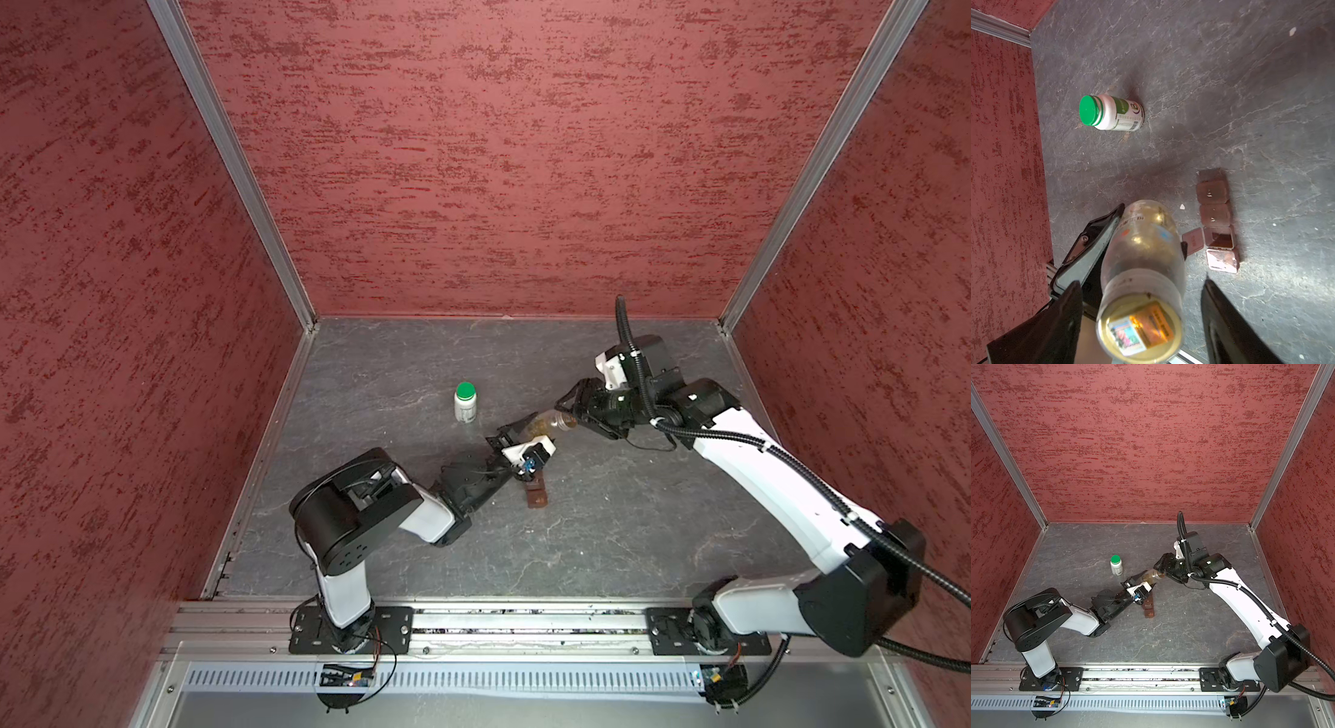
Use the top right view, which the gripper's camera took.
Please tell me whether the spot at pixel 1110,30 or the green cap @ 1089,111 is farther from the camera. Answer in JSON.
Answer:
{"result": "spot at pixel 1110,30"}
Please tell me whether the spot at pixel 1149,308 or the brown pill organizer @ 1217,221 is farther from the camera. Answer in JSON.
Answer:
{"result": "brown pill organizer @ 1217,221"}
Please tell me whether the spot at pixel 1136,20 or the spot at pixel 1105,235 is farther from the camera. Answer in JSON.
Answer:
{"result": "spot at pixel 1136,20"}
